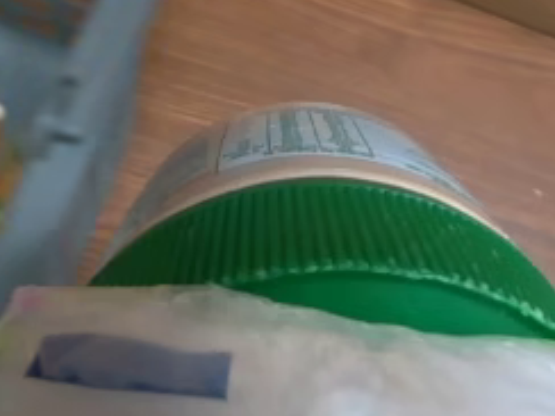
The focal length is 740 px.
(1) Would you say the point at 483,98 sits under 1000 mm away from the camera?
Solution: yes
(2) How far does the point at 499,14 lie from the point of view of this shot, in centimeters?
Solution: 59.3
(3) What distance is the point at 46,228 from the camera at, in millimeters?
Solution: 231
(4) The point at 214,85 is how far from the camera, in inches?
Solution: 21.4
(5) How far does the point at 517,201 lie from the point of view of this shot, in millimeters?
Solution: 546
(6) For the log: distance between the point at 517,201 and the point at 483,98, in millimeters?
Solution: 85
